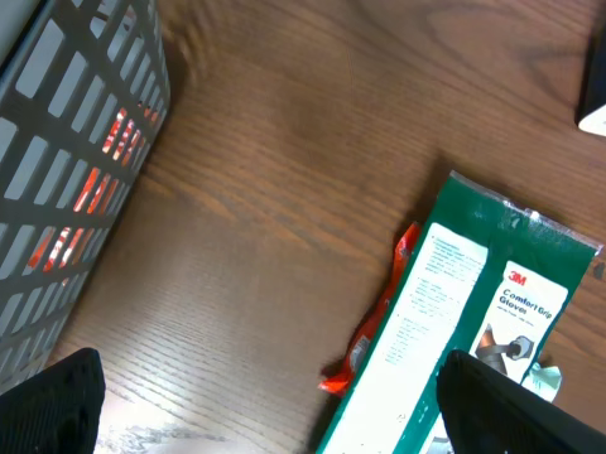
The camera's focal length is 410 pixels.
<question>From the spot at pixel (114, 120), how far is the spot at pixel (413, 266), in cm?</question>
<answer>Somewhere around 24.2 centimeters.</answer>
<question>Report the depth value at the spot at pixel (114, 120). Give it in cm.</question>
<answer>It's about 21.3 centimeters away.</answer>
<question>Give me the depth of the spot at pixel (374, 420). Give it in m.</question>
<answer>Estimated at 0.331 meters.</answer>
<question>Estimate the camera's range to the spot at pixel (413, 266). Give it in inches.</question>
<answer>I'd estimate 13.2 inches.</answer>
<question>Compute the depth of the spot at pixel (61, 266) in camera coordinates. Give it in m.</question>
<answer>Somewhere near 0.237 meters.</answer>
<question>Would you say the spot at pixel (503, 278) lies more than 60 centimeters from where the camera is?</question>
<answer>no</answer>
